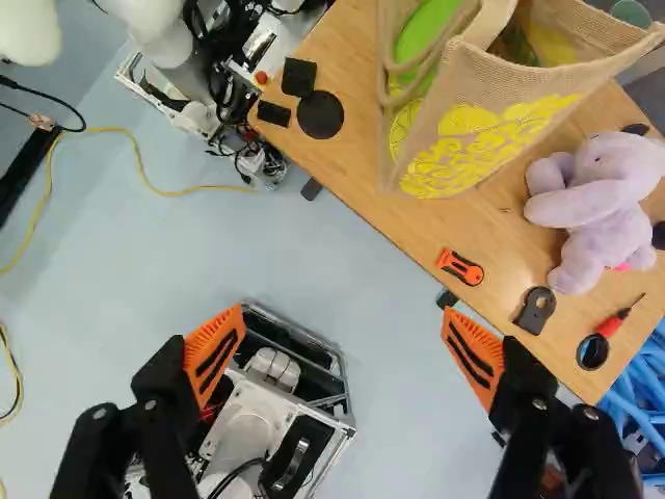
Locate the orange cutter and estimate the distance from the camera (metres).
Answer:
[459, 268], 0.542 metres

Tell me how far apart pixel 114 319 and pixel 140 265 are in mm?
296

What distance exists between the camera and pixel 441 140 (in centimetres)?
30.2

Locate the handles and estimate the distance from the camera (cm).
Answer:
(468,36), 20.4 cm

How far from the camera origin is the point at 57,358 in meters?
1.177

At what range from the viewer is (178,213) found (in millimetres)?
1155

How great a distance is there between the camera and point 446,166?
0.359 m

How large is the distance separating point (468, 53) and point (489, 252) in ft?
1.484

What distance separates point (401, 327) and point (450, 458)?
816mm

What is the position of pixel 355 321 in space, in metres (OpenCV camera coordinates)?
(0.078, 0.313, 1.261)

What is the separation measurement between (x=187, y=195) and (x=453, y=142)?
3.970 feet

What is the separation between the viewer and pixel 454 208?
0.538 metres

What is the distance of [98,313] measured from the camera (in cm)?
117.5

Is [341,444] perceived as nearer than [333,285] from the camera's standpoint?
Yes

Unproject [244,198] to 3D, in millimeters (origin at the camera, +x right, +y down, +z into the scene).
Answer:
(-449, -291, 1166)

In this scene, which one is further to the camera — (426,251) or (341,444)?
(341,444)

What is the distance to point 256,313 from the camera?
1164 mm

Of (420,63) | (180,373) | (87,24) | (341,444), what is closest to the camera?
(180,373)

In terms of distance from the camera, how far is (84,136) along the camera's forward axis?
1.103 m
